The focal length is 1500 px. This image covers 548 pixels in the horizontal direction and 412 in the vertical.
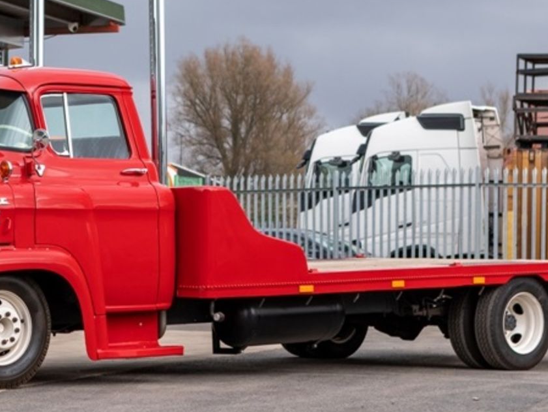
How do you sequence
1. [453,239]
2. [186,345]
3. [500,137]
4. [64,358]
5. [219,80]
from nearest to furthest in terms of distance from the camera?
[64,358], [186,345], [453,239], [500,137], [219,80]

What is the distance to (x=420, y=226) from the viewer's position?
2259 centimetres

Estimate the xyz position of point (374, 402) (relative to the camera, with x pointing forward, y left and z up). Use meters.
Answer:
(9.61, -0.63, -1.25)

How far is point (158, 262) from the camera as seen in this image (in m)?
11.1

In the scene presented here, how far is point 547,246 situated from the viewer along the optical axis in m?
22.4

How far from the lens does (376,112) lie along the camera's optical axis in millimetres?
64448

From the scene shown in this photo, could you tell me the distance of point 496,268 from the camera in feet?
40.3

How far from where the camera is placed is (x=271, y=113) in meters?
61.0

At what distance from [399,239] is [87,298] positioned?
1258cm

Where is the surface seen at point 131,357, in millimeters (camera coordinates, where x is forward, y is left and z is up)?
(10766, 1028, -1090)

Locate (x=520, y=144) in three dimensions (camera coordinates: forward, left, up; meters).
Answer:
(32.38, -5.25, 1.31)

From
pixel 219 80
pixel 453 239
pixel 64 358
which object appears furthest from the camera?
pixel 219 80

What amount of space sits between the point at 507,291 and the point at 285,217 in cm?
1156

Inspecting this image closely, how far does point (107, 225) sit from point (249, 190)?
1339 cm

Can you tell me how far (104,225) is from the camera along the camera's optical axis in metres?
10.8

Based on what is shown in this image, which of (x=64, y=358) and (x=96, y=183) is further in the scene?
(x=64, y=358)

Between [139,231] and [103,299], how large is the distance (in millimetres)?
614

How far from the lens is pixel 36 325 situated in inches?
404

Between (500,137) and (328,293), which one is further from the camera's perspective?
(500,137)

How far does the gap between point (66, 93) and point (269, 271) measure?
6.73 ft

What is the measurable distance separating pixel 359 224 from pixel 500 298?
1077 centimetres

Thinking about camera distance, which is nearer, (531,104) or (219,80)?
(531,104)

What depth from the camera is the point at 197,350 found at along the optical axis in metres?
15.4
